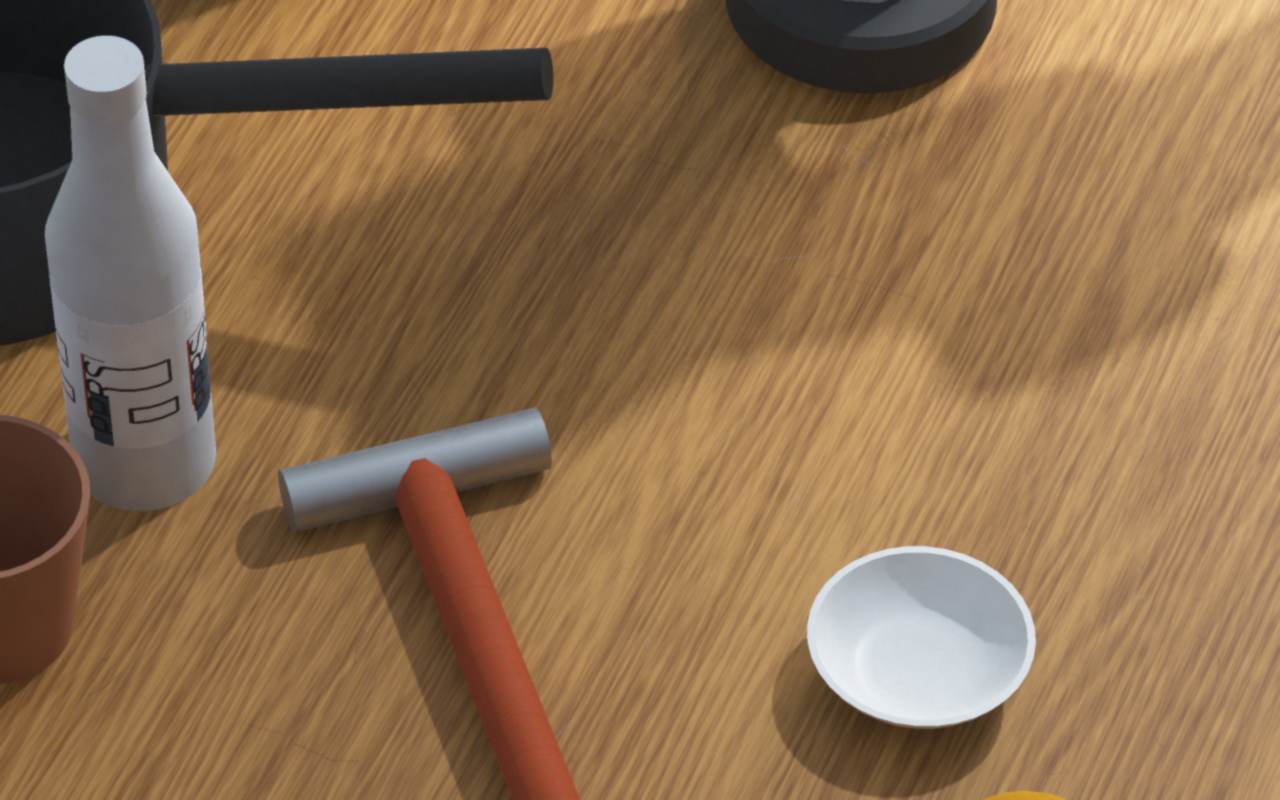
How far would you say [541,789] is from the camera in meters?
1.88

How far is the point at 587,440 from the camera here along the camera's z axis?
2.03 metres

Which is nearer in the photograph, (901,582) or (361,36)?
(901,582)

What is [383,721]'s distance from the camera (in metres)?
1.93

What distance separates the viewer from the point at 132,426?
1.96m

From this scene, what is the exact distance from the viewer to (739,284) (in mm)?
2091

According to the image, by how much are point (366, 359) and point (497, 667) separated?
19.6 cm

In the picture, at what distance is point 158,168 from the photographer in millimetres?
1893

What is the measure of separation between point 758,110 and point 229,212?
0.789ft

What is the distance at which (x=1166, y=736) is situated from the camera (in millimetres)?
1934

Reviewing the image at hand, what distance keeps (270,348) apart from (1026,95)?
364 mm

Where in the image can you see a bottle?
(128, 295)

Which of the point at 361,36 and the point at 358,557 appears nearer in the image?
the point at 358,557

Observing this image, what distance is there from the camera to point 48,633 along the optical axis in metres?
1.93

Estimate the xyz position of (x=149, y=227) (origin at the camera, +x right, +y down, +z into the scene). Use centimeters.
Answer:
(-19.1, -6.7, 189.3)

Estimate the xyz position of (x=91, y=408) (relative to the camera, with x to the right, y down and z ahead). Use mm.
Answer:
(-222, 3, 1962)

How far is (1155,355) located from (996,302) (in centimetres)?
7.3
